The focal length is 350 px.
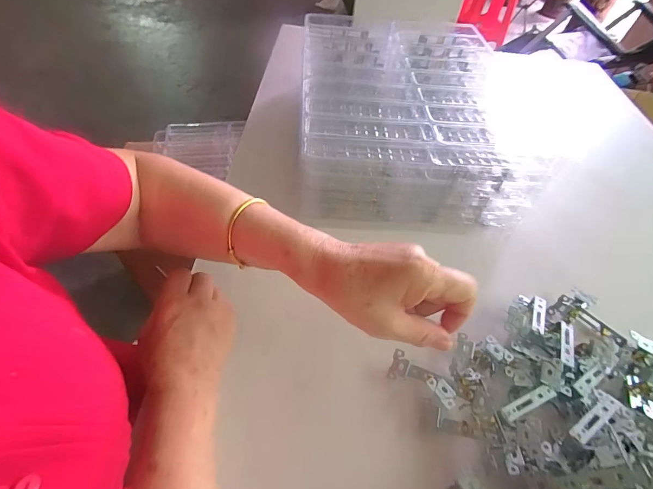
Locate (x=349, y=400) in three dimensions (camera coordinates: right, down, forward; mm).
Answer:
(25, 166, 360)

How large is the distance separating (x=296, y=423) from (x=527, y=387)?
248 millimetres

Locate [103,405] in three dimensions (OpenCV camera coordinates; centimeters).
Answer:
(-14.1, 10.3, 21.9)

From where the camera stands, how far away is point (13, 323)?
194mm

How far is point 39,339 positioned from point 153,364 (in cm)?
12.3

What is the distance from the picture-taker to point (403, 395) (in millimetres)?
358

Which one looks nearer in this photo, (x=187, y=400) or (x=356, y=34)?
(x=187, y=400)

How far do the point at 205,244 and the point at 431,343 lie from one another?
0.744 ft

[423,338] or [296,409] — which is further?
[296,409]

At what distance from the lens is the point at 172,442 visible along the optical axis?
0.904ft

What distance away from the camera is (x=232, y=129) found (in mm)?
1044

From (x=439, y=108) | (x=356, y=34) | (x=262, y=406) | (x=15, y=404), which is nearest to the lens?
(x=15, y=404)

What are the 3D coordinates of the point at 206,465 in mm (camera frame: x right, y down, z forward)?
(-98, 182, 280)

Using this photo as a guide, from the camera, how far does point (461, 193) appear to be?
505mm

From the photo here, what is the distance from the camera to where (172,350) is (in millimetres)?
320

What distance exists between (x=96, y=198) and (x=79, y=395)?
0.155 meters

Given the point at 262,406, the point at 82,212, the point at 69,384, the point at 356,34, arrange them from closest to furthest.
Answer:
the point at 69,384 < the point at 82,212 < the point at 262,406 < the point at 356,34

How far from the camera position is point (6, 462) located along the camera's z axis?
165 millimetres

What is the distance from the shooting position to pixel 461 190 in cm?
49.8

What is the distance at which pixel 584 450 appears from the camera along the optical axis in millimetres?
298

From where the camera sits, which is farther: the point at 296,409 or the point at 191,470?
the point at 296,409

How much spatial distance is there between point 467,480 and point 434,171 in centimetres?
34.7

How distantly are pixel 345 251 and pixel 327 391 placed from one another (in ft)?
0.571
